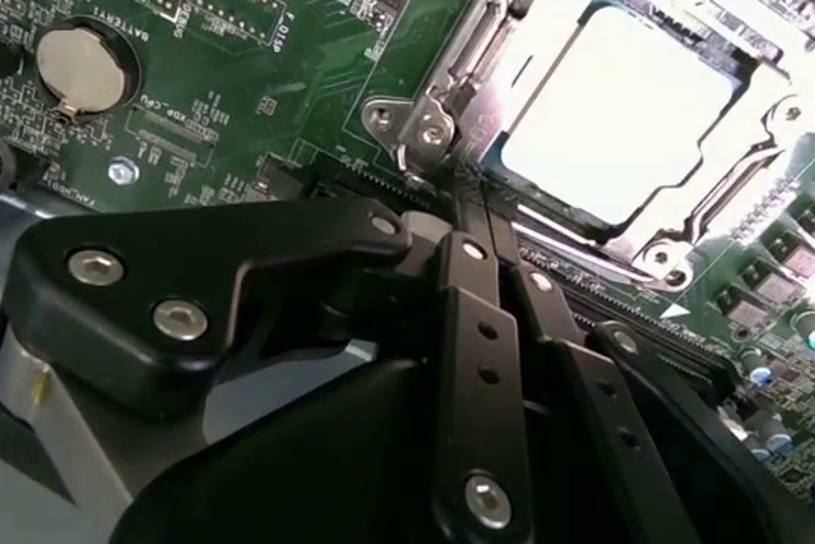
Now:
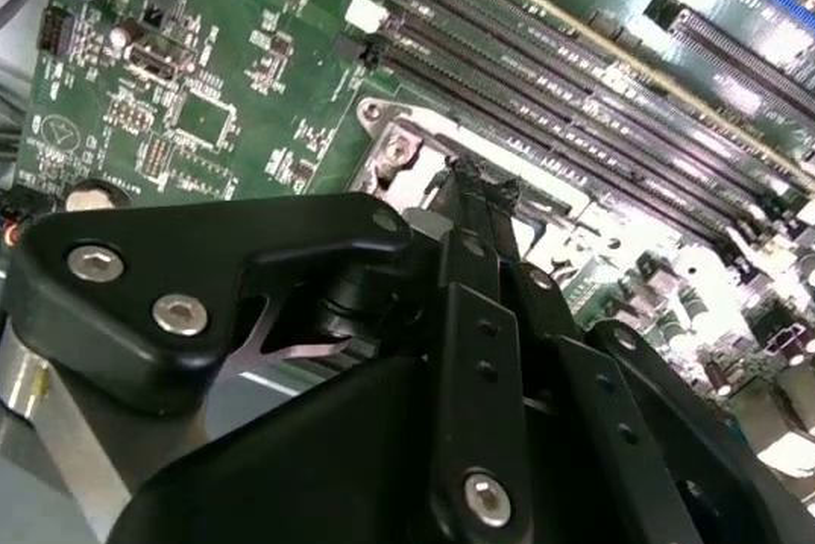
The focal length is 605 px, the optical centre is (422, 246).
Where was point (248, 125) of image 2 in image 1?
out of view
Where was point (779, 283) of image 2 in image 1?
out of view
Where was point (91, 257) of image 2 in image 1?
on the gripper
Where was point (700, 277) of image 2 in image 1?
out of view
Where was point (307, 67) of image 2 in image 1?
out of view
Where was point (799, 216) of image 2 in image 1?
out of view
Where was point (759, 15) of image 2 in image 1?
out of view
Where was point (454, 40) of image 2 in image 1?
out of view
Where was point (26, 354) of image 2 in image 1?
on the gripper
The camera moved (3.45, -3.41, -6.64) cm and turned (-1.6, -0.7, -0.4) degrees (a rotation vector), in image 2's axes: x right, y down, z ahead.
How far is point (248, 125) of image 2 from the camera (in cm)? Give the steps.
Same point in image 1: out of view, so can't triangulate
Estimated depth ≈ 19.0 cm
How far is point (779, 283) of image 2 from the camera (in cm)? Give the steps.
Same point in image 1: out of view, so can't triangulate
Estimated depth ≈ 21.6 cm
